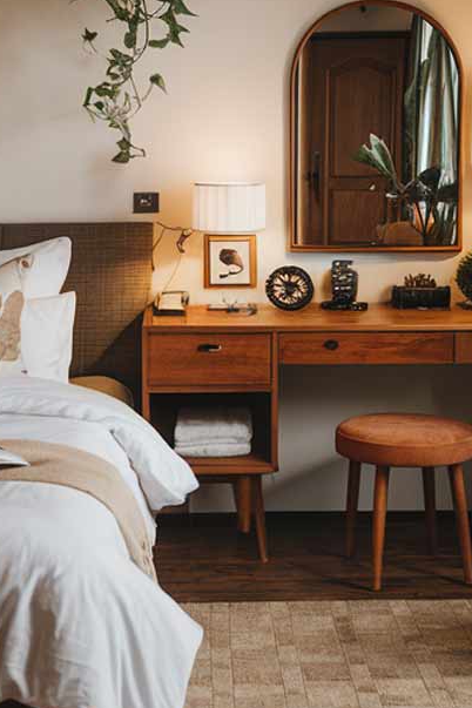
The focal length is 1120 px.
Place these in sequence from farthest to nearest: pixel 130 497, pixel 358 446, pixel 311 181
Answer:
pixel 311 181 > pixel 358 446 > pixel 130 497

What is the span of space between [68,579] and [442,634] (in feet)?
4.42

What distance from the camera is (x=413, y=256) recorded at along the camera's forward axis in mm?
4231

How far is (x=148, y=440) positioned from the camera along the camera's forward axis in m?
3.31

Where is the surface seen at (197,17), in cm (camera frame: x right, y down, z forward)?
(-14, -125, 404)

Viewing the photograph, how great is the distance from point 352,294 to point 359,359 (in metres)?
0.40

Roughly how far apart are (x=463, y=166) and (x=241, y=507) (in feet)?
4.93

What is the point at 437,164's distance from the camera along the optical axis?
412 cm

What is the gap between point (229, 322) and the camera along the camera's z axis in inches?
148

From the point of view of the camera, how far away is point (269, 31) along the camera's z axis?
13.3 feet

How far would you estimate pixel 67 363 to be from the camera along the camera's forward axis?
3.78 m

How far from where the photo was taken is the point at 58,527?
2.32 meters

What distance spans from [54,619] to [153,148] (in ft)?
7.44

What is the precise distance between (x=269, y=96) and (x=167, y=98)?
1.25 ft

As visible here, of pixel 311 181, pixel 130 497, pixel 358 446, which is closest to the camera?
pixel 130 497

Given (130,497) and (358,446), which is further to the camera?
(358,446)

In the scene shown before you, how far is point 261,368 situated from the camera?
374cm

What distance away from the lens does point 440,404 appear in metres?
4.29

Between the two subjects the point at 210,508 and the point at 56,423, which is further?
the point at 210,508

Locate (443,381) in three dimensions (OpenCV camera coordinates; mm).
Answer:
(774, 92, 4253)

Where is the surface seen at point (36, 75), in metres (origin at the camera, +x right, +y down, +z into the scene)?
(-0.74, -1.03, 4.05)

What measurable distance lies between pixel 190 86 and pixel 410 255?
1.04 metres
